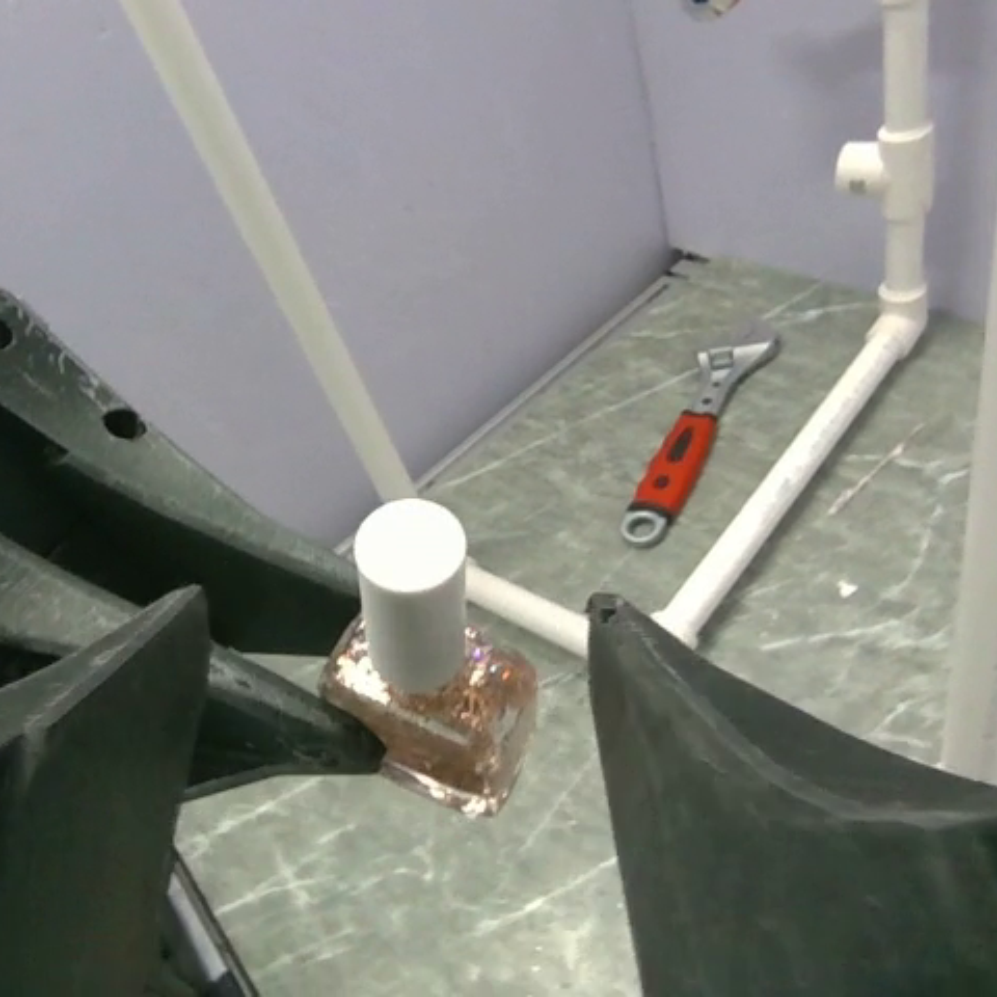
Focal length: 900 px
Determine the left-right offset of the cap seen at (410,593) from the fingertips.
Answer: 0.4 centimeters right
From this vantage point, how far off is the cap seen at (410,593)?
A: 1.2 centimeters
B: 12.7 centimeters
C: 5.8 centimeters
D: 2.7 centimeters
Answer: B
